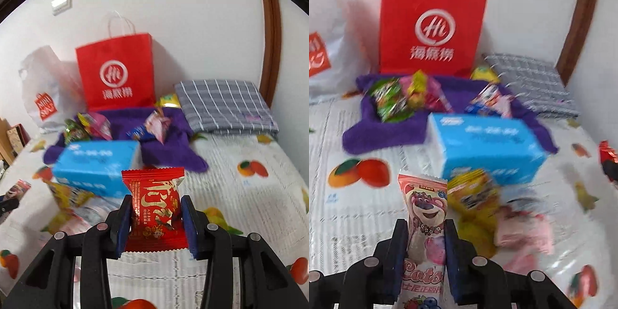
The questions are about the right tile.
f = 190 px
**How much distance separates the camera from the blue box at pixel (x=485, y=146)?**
About 22.7 centimeters

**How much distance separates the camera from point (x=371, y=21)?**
About 35.6 centimeters

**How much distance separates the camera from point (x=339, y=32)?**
About 24.4 centimeters

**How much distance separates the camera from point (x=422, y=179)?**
About 13.2 centimeters

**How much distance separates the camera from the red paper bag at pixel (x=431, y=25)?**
About 34.3 centimeters

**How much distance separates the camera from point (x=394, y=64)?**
About 37.9 centimeters

